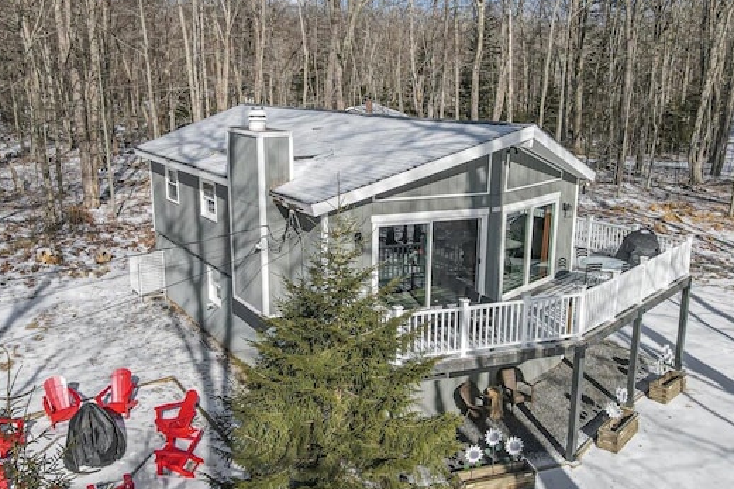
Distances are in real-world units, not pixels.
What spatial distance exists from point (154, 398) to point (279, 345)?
211 inches

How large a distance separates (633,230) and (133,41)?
32774mm

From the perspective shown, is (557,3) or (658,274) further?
(557,3)

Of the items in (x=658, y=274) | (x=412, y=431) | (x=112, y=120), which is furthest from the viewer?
(x=112, y=120)

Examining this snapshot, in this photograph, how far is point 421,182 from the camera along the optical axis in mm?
9477

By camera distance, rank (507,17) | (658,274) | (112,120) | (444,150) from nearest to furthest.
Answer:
1. (444,150)
2. (658,274)
3. (507,17)
4. (112,120)

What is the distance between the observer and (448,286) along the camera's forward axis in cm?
1038

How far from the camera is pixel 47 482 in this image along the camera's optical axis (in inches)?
190

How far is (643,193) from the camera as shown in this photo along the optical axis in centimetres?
2661

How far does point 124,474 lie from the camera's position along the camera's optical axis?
8.19 metres

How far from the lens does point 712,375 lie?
12.4 meters

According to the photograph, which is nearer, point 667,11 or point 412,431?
point 412,431

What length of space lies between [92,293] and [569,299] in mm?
11869

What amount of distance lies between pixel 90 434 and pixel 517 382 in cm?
698

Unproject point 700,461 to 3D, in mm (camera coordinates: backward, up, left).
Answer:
(-9532, -3350, -5148)

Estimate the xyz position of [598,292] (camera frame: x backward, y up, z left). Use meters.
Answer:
(-9.46, -0.74, -3.57)

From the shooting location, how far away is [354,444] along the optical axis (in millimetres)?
5829

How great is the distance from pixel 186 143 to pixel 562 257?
29.0ft

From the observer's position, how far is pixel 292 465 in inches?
227

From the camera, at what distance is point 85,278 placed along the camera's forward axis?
16.2 meters

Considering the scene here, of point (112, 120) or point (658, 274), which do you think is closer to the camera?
point (658, 274)

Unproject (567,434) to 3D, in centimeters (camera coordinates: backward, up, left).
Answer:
(-972, -303, -318)

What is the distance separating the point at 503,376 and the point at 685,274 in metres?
4.61
